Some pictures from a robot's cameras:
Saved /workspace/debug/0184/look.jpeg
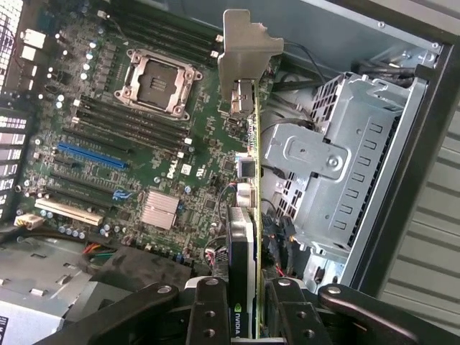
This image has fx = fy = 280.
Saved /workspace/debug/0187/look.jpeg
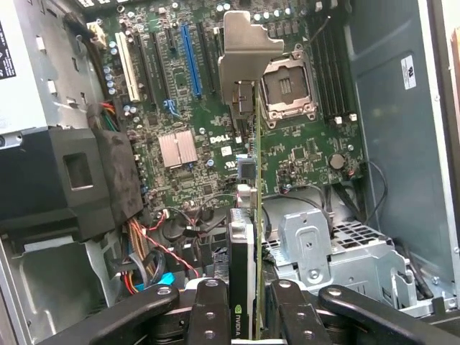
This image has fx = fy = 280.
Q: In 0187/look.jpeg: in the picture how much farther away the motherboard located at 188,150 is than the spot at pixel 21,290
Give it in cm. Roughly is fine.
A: That's about 12 cm.
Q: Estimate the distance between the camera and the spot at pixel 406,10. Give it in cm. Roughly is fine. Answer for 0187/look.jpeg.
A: Its depth is about 26 cm.
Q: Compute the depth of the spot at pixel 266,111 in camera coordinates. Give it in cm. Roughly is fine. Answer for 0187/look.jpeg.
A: The depth is 38 cm.
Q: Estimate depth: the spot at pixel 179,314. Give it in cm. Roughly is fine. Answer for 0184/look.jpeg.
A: Looks like 10 cm.
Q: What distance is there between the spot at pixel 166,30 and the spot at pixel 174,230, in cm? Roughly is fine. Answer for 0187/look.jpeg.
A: It's about 26 cm.
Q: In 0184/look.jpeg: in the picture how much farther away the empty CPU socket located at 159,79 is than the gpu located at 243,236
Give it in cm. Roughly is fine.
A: That's about 24 cm.
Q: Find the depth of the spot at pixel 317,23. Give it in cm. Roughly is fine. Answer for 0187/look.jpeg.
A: It's about 37 cm away.
